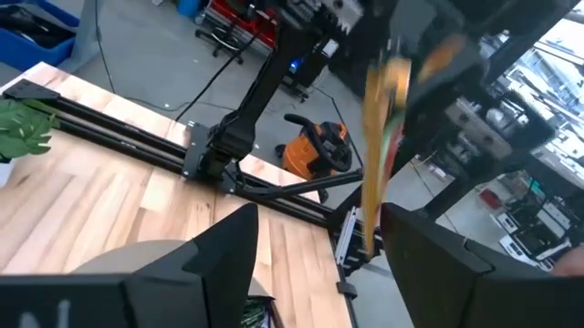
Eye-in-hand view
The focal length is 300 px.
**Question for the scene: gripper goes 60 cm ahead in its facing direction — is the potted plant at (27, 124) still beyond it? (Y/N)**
N

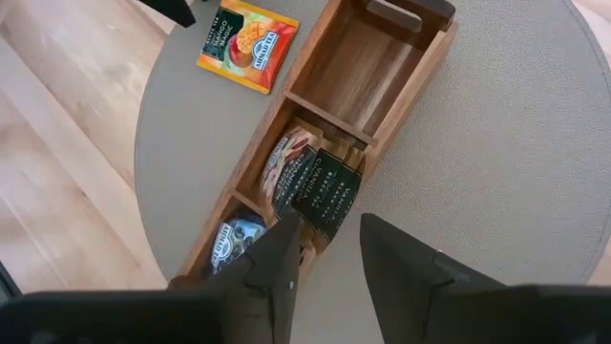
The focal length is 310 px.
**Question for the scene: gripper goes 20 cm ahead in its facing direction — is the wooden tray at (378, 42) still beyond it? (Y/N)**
N

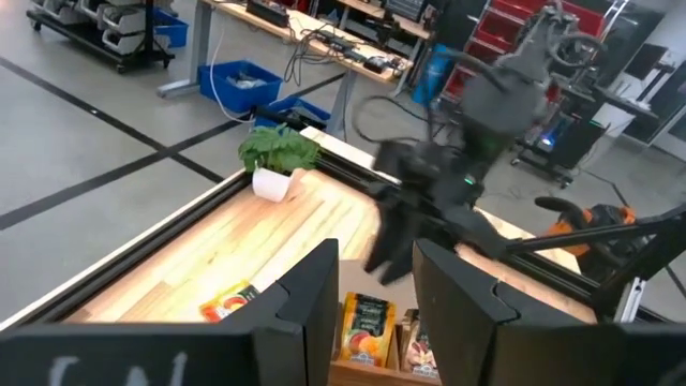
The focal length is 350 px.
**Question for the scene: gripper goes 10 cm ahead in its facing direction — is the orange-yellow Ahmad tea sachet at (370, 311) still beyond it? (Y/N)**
Y

